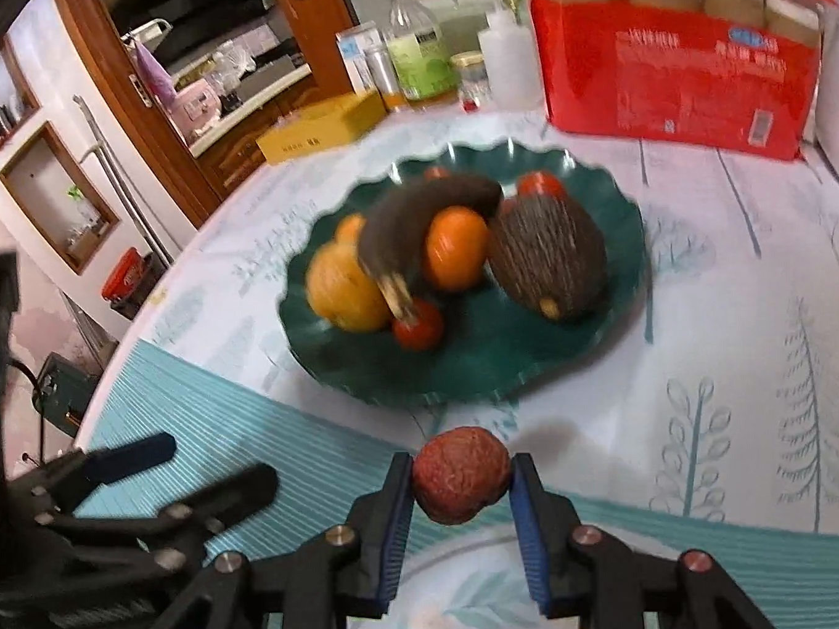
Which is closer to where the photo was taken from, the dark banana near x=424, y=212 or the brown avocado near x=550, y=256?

The brown avocado is nearer.

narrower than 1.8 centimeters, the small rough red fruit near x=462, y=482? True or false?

False

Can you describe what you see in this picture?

I see my gripper holding a small, rough red fruit above a table with a leaf-patterned cloth, where a green scalloped plate holds assorted fruit, with bottles and boxes behind it.

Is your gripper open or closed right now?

It is partly closed, with its fingers gripping something between them.

